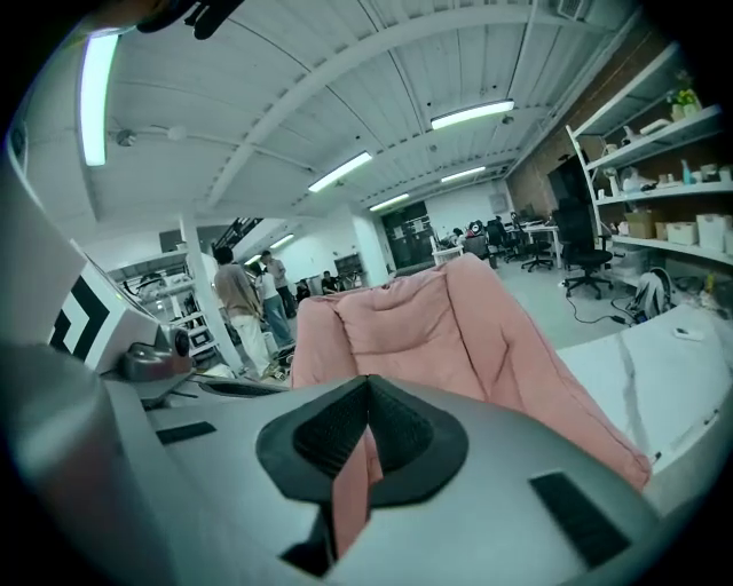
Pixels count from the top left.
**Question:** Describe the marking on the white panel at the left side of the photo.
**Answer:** It has a bold black angular marking on a white background.

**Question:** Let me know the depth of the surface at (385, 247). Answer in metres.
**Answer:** 5.17 m.

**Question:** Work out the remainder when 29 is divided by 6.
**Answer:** 5

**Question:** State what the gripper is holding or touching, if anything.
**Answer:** Part of the pink chair's fabric, it seems

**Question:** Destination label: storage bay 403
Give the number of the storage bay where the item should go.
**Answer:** 403

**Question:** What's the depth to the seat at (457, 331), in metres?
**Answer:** 0.49 m.

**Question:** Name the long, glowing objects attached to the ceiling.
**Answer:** Ceiling lights

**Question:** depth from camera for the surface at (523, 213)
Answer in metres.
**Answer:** 3.53 m.

